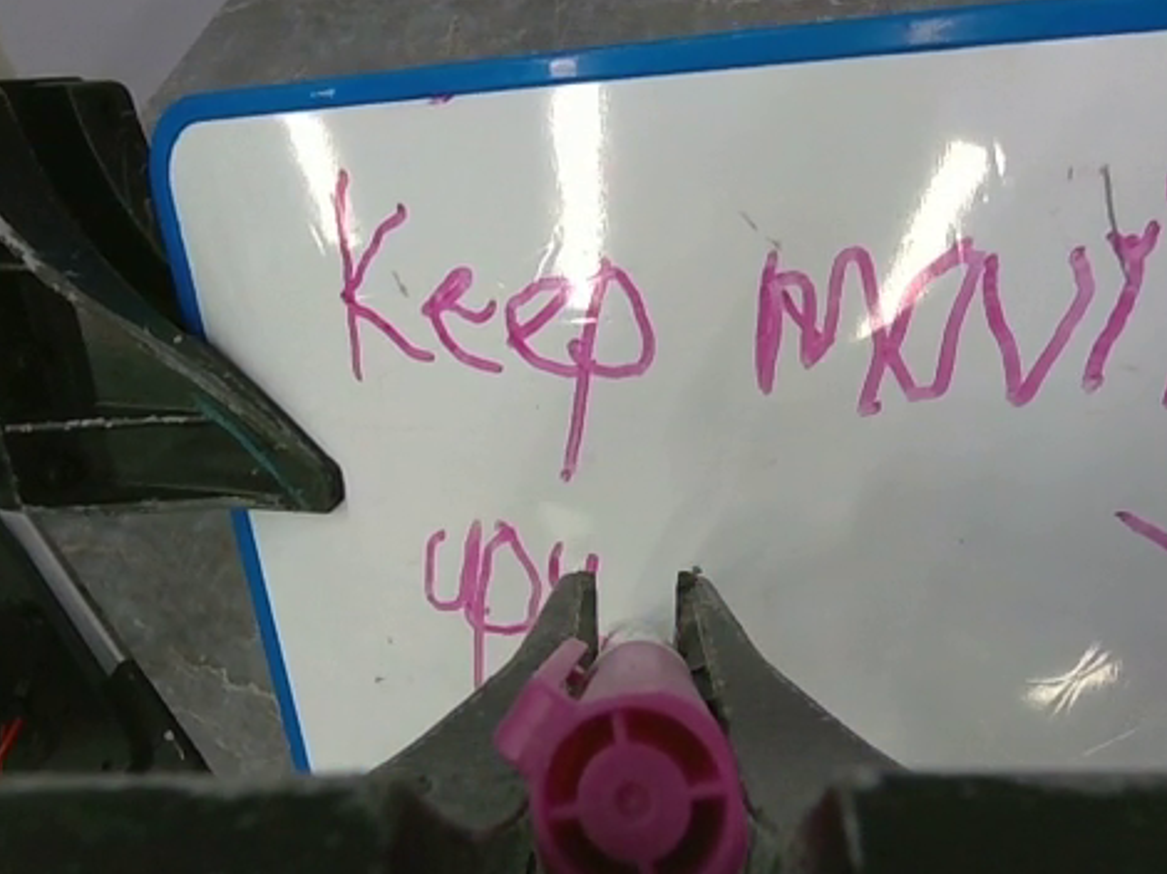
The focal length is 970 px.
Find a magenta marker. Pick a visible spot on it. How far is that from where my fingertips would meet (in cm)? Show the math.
Where the fingertips would meet: pixel (639, 602), depth ≈ 14.9 cm
Magenta marker: pixel (626, 765), depth ≈ 7.3 cm
Forward = object depth − fingertip depth = 7.3 − 14.9 = -7.6 cm
Right of the fingertips ≈ 0.0 cm
Down from the fingertips ≈ 0.3 cm
Straight-line distance = √(forward² + right² + down²) = √((-7.6)² + 0.0² + 0.3²) = 7.6 cm
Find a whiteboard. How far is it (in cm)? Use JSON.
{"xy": [1073, 495], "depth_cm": 16.4}
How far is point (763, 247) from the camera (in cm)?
17.4
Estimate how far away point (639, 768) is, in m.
0.07
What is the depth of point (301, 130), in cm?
21.1
